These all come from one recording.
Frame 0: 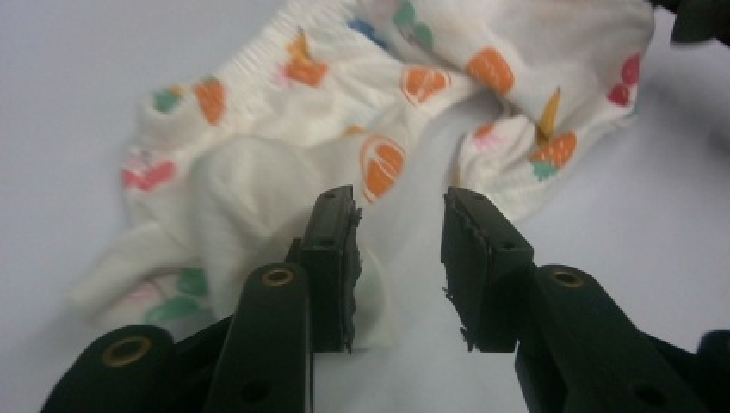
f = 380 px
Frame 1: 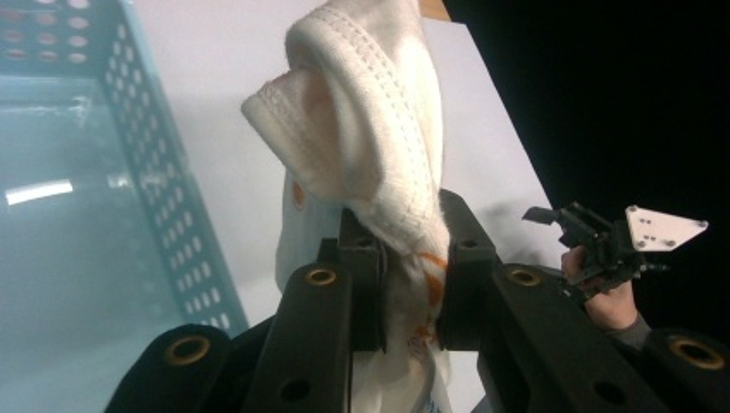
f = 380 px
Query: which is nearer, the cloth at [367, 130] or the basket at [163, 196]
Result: cloth
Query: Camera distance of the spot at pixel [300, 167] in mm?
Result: 89
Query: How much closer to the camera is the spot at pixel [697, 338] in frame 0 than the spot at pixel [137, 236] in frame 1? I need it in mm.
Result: 73
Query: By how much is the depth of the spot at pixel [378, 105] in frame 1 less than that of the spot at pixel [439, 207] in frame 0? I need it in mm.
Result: 110
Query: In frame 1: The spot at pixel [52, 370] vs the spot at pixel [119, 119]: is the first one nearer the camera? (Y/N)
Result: Y
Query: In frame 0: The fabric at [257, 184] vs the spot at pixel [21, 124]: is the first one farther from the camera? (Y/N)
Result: N
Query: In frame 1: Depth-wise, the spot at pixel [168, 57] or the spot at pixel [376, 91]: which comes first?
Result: spot at pixel [376, 91]
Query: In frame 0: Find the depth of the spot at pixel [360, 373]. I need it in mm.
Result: 142
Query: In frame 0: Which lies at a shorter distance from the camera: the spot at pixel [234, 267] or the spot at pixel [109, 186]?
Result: spot at pixel [234, 267]
